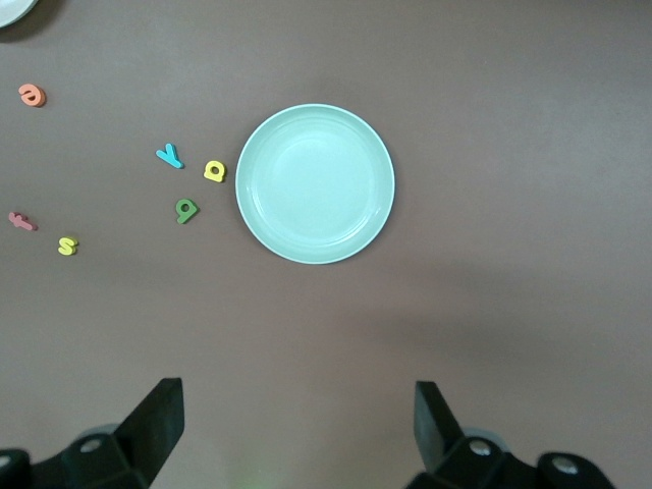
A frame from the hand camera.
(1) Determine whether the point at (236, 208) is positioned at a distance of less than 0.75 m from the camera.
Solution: yes
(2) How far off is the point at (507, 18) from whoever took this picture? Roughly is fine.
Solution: 0.47 m
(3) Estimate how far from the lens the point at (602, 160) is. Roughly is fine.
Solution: 0.50 m
